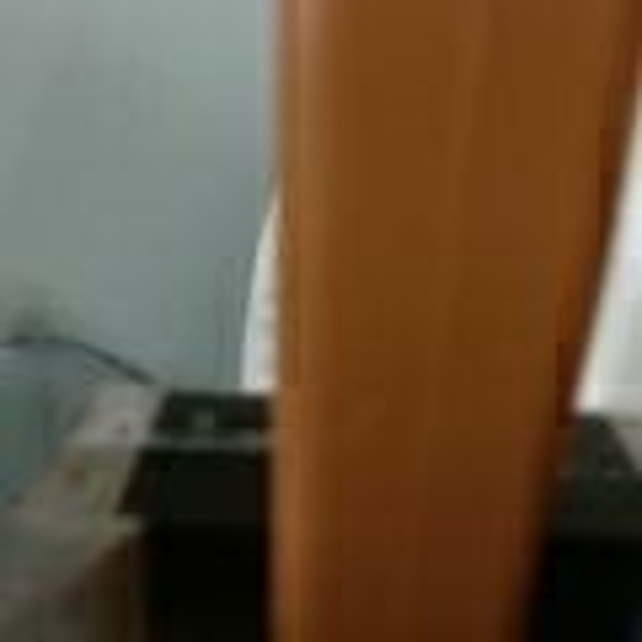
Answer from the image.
please estimate depth for the spot at pixel <200, 115>
Answer in cm. No need to be exact.
=> about 24 cm
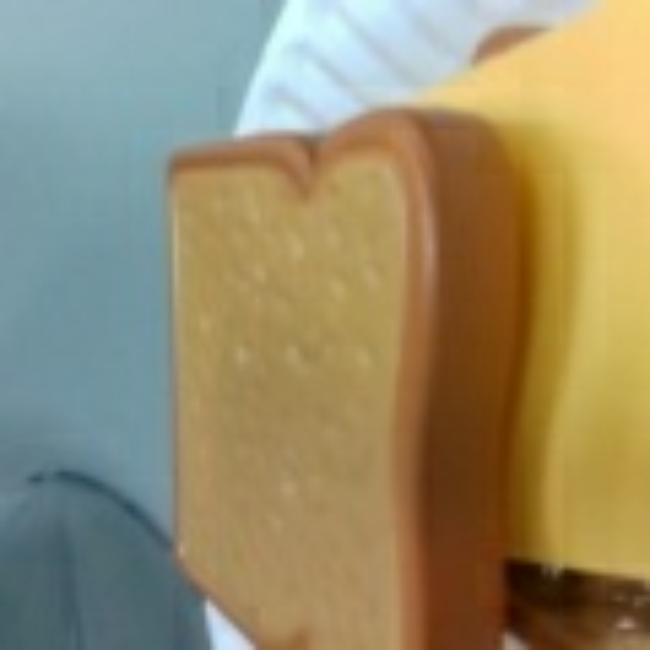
please estimate depth for the spot at pixel <625, 268>
Answer in cm. No need to be exact.
=> about 9 cm
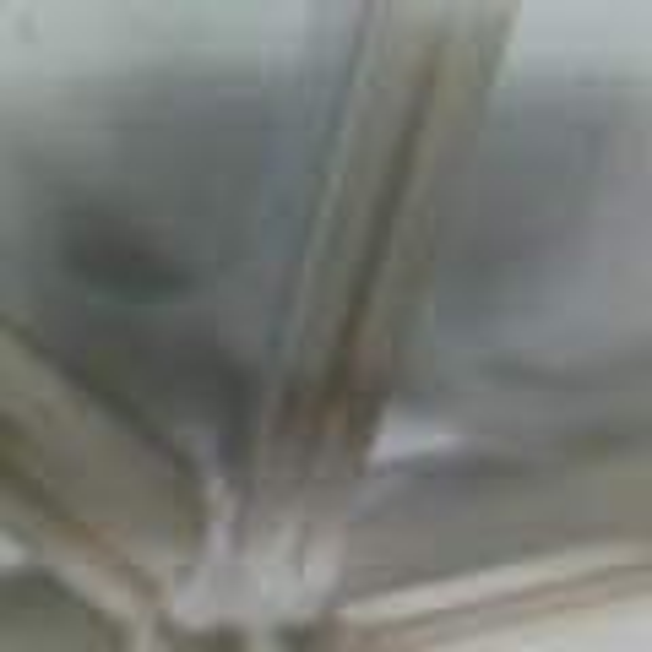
please estimate depth for the spot at pixel <573, 84>
Answer in cm. No need to be exact.
=> about 7 cm
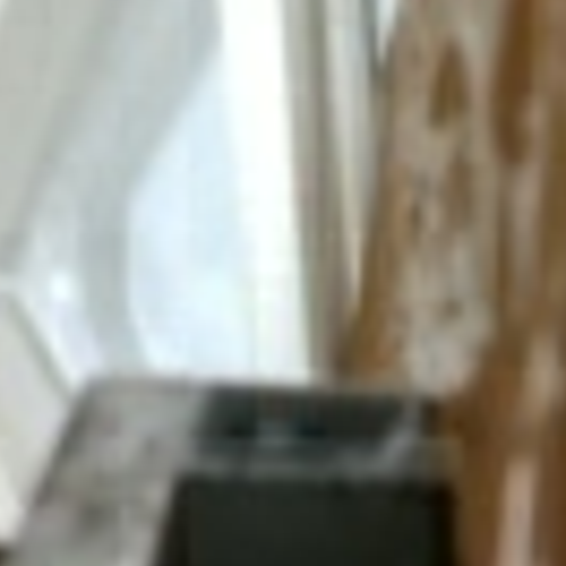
please estimate depth for the spot at pixel <184, 132>
Answer in cm. No need to be exact.
=> about 13 cm
